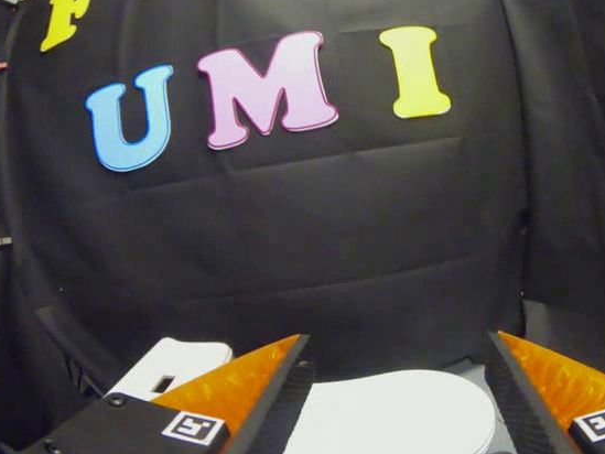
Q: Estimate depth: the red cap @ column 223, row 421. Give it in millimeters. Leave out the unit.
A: red cap not visible
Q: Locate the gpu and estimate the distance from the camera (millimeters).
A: no gpu visible
Q: Find the distance between the spot at pixel column 196, row 51 and the camera. Give it in millimeters. Leave out the unit.
A: 905
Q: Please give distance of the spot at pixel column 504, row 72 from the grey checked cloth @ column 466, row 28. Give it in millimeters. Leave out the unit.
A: no grey checked cloth in this image
Q: Where in the image do you see the booth wall, and how far from the camera (in millimeters)?
A: column 304, row 248, 966 millimetres
Q: Is the spot at pixel column 490, row 137 in excess of 430 millimetres from the lens? Write 1 for yes and 0 for no.
A: 1
